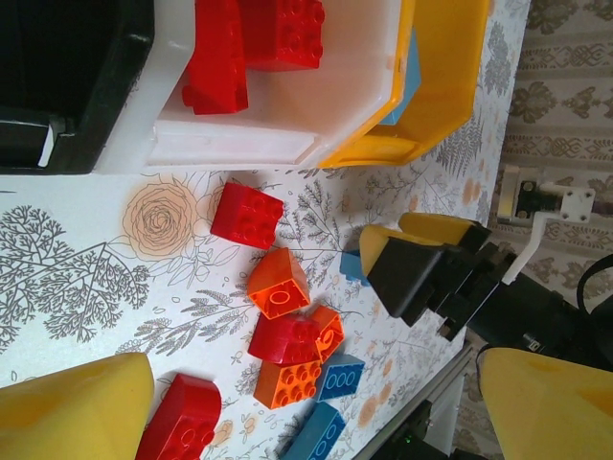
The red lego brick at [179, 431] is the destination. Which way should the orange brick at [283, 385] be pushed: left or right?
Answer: left
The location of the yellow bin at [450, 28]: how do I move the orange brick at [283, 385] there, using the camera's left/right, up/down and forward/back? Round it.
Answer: right 5 inches; up 10 inches; back 0 inches
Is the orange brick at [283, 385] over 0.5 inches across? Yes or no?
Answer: yes
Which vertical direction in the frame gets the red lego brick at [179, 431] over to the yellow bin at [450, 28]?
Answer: up
